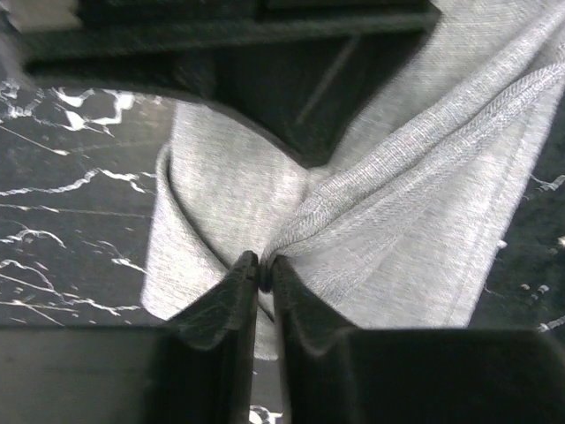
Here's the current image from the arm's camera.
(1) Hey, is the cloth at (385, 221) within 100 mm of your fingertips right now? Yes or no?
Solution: yes
